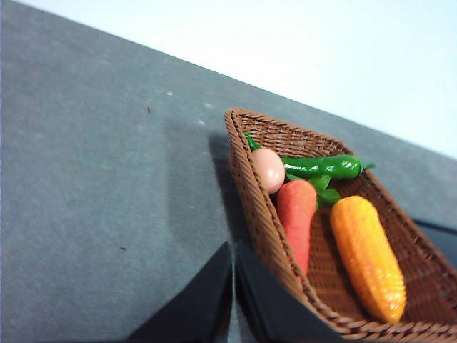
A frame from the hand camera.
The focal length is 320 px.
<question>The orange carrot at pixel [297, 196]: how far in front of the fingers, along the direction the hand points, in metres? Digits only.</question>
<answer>0.192</answer>
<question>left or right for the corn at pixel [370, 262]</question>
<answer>right</answer>
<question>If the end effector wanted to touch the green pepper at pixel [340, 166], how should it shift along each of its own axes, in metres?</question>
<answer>0.134 to the right, 0.067 down, 0.284 forward</answer>
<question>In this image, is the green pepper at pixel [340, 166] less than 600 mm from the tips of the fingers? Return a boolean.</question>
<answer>True</answer>
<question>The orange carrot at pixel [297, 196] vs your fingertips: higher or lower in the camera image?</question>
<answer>Higher</answer>
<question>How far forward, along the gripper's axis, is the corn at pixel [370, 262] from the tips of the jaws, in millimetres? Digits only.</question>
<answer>136</answer>
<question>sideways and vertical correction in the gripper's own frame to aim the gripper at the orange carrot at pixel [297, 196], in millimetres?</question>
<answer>63 to the right, 66 down</answer>
